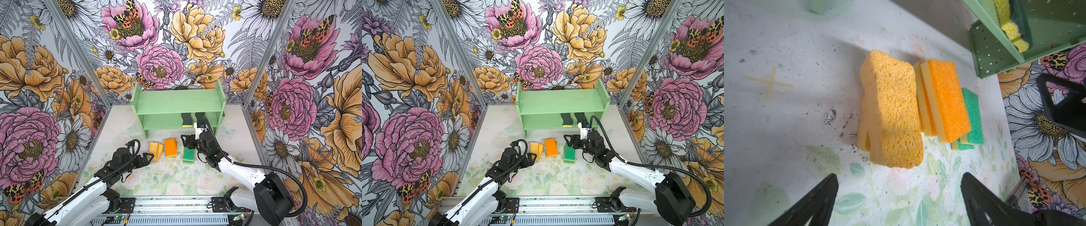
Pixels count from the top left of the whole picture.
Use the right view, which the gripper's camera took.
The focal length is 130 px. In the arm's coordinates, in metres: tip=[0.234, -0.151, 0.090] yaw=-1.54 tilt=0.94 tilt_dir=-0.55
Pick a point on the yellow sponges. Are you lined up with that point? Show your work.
Yellow sponges: at (892, 109)
Spot straight below the gripper: (858, 169)
Gap right in the image ≈ 0.007 m
Gap up in the image ≈ 0.058 m
Image right, in the arm's axes = (cos(yaw), sin(yaw)) = (cos(-1.54), sin(-1.54)) = (0.031, -1.000)
Image up, in the arm's axes = (-sin(yaw), cos(yaw)) = (1.000, 0.031)
Move = gap right × image right + gap up × image up = 0.007 × (0.031, -1.000) + 0.058 × (1.000, 0.031) = (0.058, -0.005) m
Goal = tip + move = (0.234, -0.151) + (0.058, -0.005) = (0.292, -0.156) m
Length of the move = √(0.058² + (-0.005)²) = 0.058 m
Lined up (within 0.02 m)? 0.058 ≥ 0.02, so no
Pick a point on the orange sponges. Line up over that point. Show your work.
Orange sponges: at (947, 98)
Spot straight below the gripper: (858, 169)
Gap right in the image ≈ 0.103 m
Gap up in the image ≈ 0.090 m
Image right, in the arm's axes = (cos(yaw), sin(yaw)) = (cos(-1.54), sin(-1.54)) = (0.031, -1.000)
Image up, in the arm's axes = (-sin(yaw), cos(yaw)) = (1.000, 0.031)
Move = gap right × image right + gap up × image up = 0.103 × (0.031, -1.000) + 0.090 × (1.000, 0.031) = (0.093, -0.100) m
Goal = tip + move = (0.234, -0.151) + (0.093, -0.100) = (0.327, -0.251) m
Length of the move = √(0.093² + (-0.100)²) = 0.137 m
Lined up before the move (within 0.02 m)? 0.137 ≥ 0.02, so no
